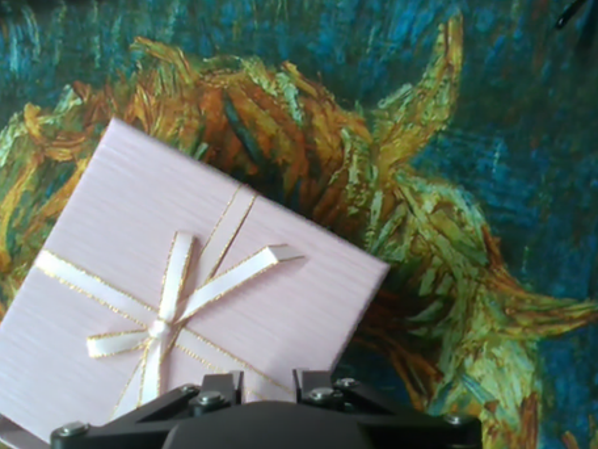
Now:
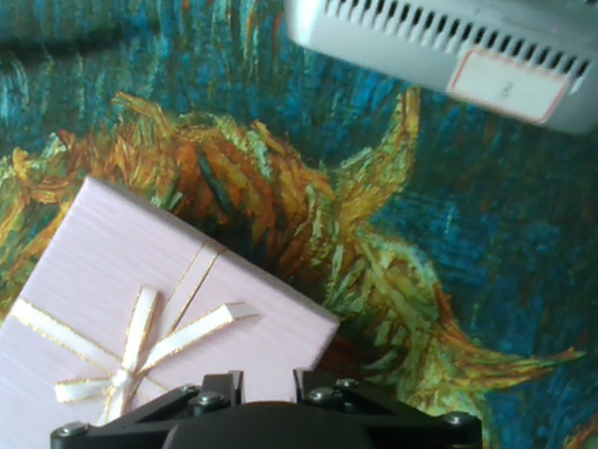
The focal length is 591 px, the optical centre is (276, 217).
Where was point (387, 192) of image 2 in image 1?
[429, 131]
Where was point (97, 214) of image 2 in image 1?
[123, 156]
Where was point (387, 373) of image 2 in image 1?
[432, 325]
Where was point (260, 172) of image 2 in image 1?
[291, 117]
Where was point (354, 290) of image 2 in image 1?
[395, 238]
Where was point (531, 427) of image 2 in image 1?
[587, 375]
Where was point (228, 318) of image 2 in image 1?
[272, 260]
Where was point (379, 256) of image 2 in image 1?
[422, 200]
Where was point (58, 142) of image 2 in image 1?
[73, 95]
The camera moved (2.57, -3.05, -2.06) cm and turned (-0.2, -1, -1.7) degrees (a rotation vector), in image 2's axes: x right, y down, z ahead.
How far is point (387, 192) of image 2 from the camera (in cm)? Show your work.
Same point in image 1: (429, 131)
Lens distortion: small
Corrected for the turn = (429, 131) rotated by (0.2, 1, 1.7) degrees = (443, 133)
Disparity in y = 133 - 192 = -59 px
Pixels from centre = 133 - 217 = -84 px
Depth = (focal length * move down - pixels from centre * move ahead) / disparity = (591 * (-3.05) - (-84) * (-2.06)) / (-59) = (-1802.55 - 173.04) / (-59) = -1975.59 / (-59) = 33.5 cm
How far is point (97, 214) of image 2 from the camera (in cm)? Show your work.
Same point in image 1: (123, 156)
Lens distortion: small
Corrected for the turn = (123, 156) rotated by (0.2, 1, 1.7) degrees = (136, 150)
Disparity in y = 150 - 214 = -64 px
Pixels from centre = 150 - 217 = -67 px
Depth = (focal length * move down - pixels from centre * move ahead) / disparity = (591 * (-3.05) - (-67) * (-2.06)) / (-64) = (-1802.55 - 138.02) / (-64) = -1940.57 / (-64) = 30.3 cm
